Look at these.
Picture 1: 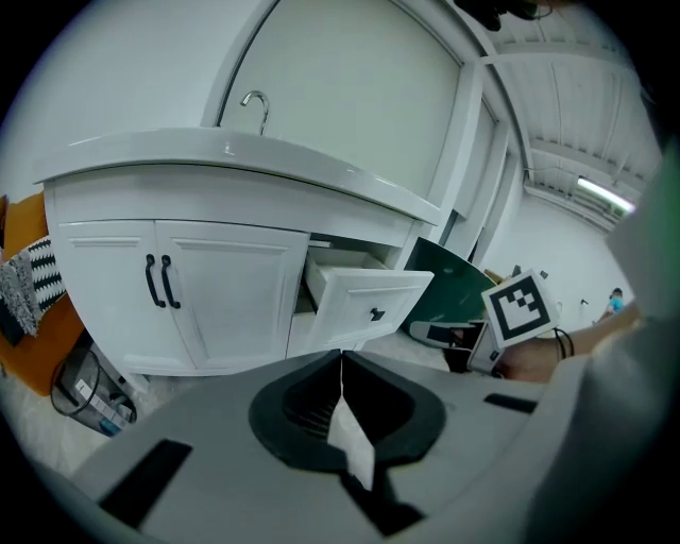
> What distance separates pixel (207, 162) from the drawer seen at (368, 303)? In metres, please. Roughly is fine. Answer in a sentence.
From pixel (207, 162) to the drawer seen at (368, 303) it is 0.36 metres.
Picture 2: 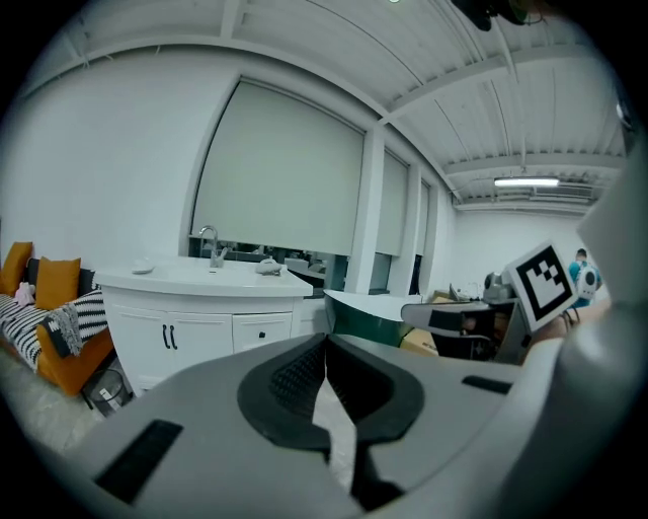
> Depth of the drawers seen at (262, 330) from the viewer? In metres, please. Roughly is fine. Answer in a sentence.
The drawers seen at (262, 330) is at a depth of 0.69 metres.
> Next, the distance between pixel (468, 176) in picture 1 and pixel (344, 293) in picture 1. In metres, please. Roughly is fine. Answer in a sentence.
Pixel (344, 293) in picture 1 lies at a distance from pixel (468, 176) in picture 1 of about 2.16 metres.
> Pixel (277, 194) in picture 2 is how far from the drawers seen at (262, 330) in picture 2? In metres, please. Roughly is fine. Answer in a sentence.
The distance separating the drawers seen at (262, 330) in picture 2 and pixel (277, 194) in picture 2 is roughly 1.12 metres.
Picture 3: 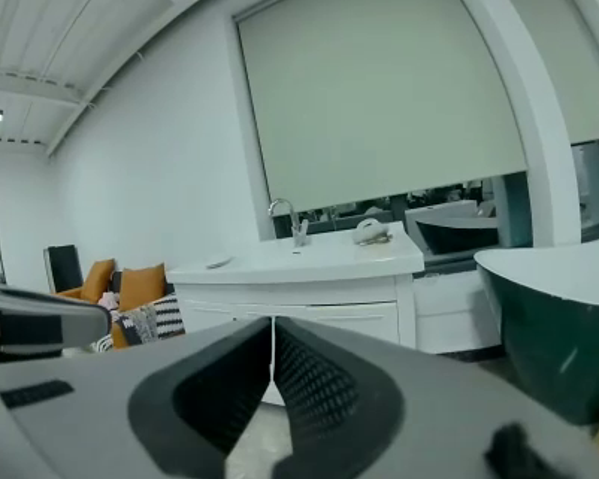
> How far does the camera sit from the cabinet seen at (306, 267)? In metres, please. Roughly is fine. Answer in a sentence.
The cabinet seen at (306, 267) has a depth from the camera of 0.71 metres.
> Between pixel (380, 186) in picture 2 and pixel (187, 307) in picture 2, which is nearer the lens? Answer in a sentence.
When pixel (187, 307) in picture 2 and pixel (380, 186) in picture 2 are compared by distance to the camera, the closer is pixel (187, 307) in picture 2.
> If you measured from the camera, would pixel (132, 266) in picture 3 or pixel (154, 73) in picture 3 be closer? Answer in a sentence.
Weighing pixel (132, 266) in picture 3 against pixel (154, 73) in picture 3 for camera distance, the nearer is pixel (154, 73) in picture 3.
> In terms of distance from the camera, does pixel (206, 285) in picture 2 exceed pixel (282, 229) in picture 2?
no
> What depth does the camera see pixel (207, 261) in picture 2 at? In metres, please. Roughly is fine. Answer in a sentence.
Pixel (207, 261) in picture 2 is at a depth of 0.90 metres.
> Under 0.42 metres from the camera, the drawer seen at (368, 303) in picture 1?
yes
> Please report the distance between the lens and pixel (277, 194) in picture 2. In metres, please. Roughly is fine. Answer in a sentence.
Pixel (277, 194) in picture 2 sits 1.28 metres from the camera.
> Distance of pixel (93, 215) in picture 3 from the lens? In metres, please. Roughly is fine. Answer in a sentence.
From where the picture was taken, pixel (93, 215) in picture 3 is about 2.10 metres away.
